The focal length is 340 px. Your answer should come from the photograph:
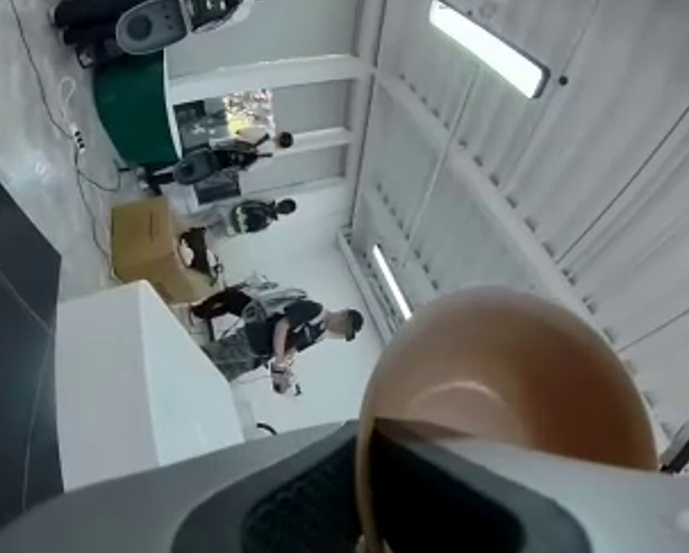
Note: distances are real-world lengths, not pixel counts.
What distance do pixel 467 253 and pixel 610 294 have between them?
4.951 feet

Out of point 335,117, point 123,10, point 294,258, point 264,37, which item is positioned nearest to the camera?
point 123,10

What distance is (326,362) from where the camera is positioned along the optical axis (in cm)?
456.1

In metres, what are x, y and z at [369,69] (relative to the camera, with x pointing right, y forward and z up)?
(0.263, 3.529, 2.367)

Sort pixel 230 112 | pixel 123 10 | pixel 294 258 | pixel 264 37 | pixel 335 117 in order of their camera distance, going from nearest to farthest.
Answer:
pixel 123 10 → pixel 264 37 → pixel 230 112 → pixel 335 117 → pixel 294 258

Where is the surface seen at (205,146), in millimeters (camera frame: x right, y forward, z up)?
(-1428, 3259, 1305)

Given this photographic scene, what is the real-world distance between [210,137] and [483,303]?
3999mm

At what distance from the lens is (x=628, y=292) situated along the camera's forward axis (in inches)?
65.45

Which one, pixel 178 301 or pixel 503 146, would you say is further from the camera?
pixel 178 301

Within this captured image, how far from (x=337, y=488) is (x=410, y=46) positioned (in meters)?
3.833

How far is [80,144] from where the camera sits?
1935 mm

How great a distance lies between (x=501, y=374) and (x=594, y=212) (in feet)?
7.238

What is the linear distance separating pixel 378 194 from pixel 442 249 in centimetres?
147.5

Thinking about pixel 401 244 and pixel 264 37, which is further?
pixel 401 244

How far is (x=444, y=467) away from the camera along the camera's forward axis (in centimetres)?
7.7

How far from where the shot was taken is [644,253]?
4.936 feet

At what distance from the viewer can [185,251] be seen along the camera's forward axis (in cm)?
256.1

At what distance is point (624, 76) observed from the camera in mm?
1281

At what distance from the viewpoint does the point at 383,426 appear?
103 mm

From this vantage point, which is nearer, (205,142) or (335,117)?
(205,142)

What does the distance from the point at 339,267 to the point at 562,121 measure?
11.804 feet

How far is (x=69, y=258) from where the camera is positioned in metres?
1.633

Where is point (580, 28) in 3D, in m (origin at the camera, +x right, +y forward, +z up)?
(1.307, 1.388, 1.377)
